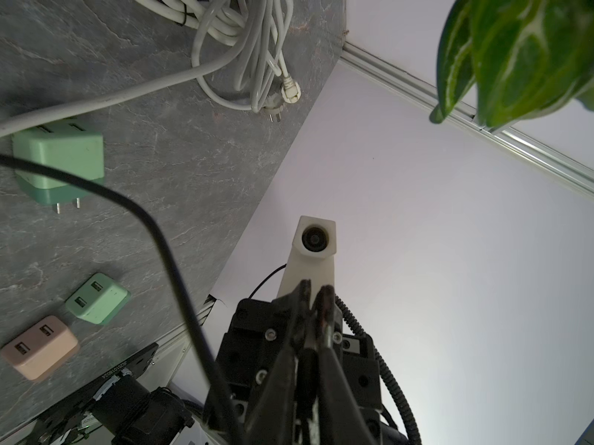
Operator: Give me the direct distance from point (440, 190) to point (422, 74). Give it in millimetres.
Robot: 257 millimeters
Operator: Compare point (559, 139) with point (93, 132): which one is closer to the camera?
Robot: point (93, 132)
Operator: Estimate the camera's range to point (463, 378). Give it in millimetres.
Robot: 620 millimeters
Operator: Depth reading at point (13, 22)? Give it in millimetres.
Robot: 131 millimeters
Operator: Depth to point (84, 227), please. Give it in millimetres.
Robot: 229 millimeters
Operator: Find the distance between point (440, 190) and the camera. Give it in millimetres.
Robot: 613 millimeters
Operator: distance camera point (422, 74)
Give it in millimetres.
Robot: 572 millimeters
